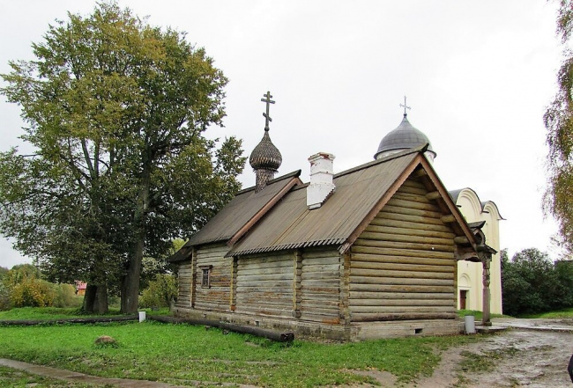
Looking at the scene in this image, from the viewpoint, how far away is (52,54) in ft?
91.7

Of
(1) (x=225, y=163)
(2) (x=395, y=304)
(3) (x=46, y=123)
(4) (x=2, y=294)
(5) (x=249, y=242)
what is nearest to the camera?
(2) (x=395, y=304)

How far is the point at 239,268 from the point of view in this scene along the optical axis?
823 inches

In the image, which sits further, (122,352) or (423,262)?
(423,262)

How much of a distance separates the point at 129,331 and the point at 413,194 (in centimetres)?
1191

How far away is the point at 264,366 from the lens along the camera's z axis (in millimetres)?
11453

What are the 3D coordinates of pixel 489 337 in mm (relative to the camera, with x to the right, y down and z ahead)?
(6529, 4617, 16438)

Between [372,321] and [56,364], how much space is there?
28.5ft

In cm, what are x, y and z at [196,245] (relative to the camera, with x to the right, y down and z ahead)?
(-439, 253, 2484)

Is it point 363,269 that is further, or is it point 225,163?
point 225,163

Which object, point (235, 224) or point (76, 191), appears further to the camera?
point (76, 191)

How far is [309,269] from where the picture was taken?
653 inches

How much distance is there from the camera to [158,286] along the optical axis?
141 ft

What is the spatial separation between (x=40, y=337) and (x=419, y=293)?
1312 centimetres

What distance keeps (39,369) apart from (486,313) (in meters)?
15.2

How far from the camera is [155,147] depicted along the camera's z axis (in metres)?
30.3

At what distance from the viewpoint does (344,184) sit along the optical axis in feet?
62.8

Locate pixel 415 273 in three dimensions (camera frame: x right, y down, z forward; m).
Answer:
(4.23, 2.60, 16.75)

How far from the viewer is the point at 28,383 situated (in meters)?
9.91

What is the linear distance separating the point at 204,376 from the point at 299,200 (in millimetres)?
11872

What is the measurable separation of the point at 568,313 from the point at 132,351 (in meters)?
31.6

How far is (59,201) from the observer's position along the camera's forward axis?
92.3 ft

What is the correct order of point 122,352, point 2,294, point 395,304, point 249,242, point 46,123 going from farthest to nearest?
point 2,294, point 46,123, point 249,242, point 395,304, point 122,352
